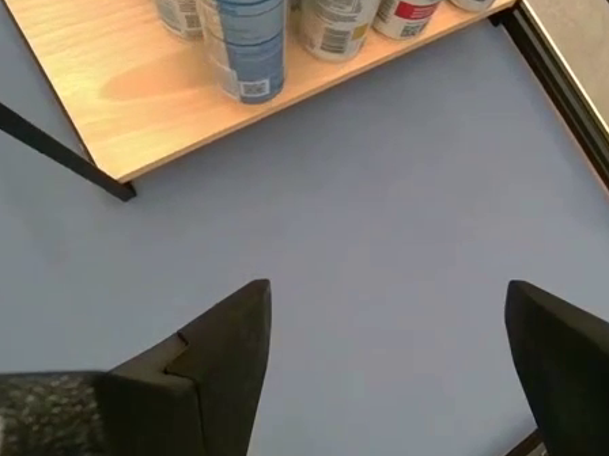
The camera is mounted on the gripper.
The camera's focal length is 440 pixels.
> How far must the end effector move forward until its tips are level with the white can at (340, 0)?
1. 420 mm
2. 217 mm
2
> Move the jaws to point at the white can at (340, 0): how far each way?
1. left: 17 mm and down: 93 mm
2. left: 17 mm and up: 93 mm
2
